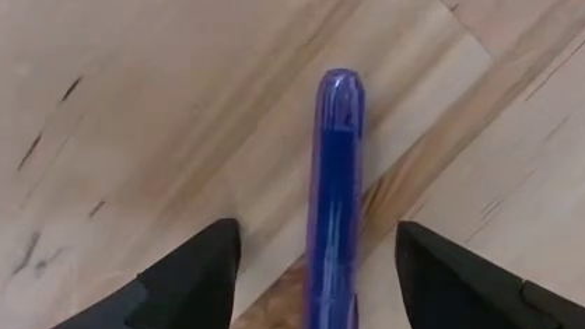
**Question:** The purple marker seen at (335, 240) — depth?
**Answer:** Depth: 9.0 centimetres.

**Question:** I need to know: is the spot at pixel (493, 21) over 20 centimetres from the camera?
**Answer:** No.

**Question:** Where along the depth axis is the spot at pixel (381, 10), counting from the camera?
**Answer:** It's 8.0 centimetres away.

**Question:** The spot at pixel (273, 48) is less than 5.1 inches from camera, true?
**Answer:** Yes.

